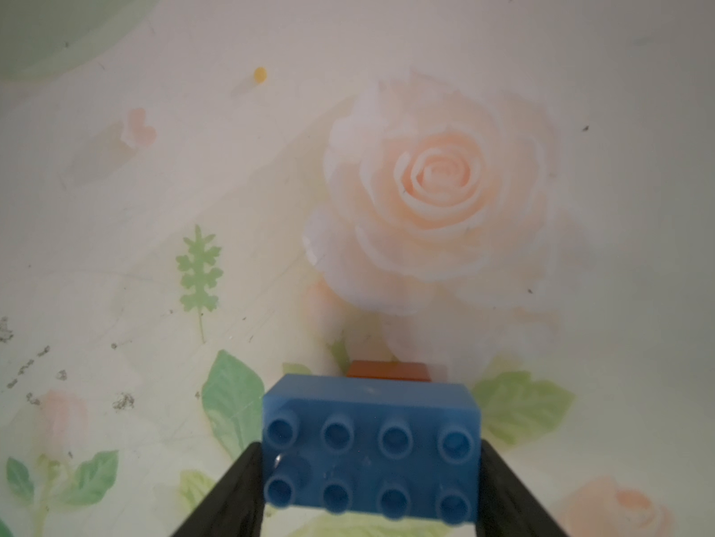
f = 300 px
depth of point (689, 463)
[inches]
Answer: 4.4 in
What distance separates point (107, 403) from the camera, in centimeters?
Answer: 14.5 cm
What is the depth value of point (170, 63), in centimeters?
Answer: 14.0 cm
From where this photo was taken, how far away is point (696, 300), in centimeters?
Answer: 11.3 cm
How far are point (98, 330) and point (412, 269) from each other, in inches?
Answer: 5.9 in
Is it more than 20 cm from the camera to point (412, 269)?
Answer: no
